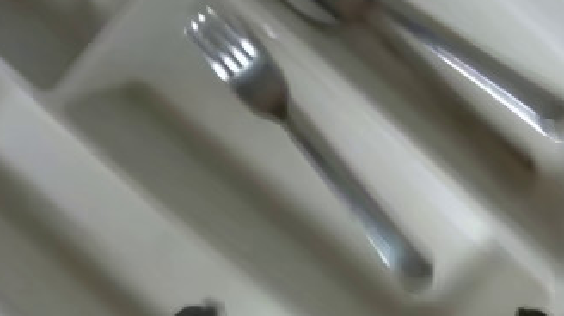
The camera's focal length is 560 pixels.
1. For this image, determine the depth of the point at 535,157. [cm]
28.9cm
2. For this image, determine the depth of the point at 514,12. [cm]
27.1cm
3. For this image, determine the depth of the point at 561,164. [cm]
28.6cm
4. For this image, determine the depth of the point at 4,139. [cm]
34.0cm
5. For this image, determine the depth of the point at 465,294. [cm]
30.3cm
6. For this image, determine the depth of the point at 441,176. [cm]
26.9cm
